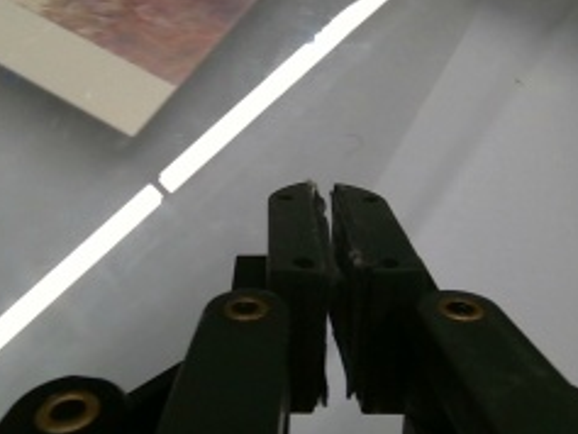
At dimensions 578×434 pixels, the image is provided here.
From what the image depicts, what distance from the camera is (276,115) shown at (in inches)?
8.15

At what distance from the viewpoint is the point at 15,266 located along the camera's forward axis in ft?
0.488

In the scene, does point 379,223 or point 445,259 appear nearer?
point 379,223

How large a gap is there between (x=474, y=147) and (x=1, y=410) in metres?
0.189

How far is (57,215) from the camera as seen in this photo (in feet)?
0.529

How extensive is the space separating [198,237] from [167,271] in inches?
0.61

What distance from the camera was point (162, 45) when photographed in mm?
214

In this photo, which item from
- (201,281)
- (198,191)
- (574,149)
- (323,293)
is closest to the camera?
(323,293)

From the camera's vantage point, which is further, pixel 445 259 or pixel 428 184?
pixel 428 184

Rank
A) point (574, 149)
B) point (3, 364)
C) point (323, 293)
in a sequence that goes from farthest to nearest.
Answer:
point (574, 149), point (3, 364), point (323, 293)

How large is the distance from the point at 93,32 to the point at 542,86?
8.07 inches

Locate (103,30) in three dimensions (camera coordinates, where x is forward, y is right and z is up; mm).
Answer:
(212, -74, 75)

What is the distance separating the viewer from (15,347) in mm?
135

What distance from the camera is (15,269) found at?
0.148 m

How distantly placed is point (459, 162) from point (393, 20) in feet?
0.312

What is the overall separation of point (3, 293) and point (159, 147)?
2.77 inches

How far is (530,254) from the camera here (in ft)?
0.618

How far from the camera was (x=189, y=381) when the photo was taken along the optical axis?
0.060m

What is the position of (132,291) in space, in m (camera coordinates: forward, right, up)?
(0.151, -0.045, -0.021)

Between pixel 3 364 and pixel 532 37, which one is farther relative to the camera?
pixel 532 37

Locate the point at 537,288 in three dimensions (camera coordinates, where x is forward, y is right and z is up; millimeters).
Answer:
(180, 85, -25)

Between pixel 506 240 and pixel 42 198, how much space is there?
158 millimetres

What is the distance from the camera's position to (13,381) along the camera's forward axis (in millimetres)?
130
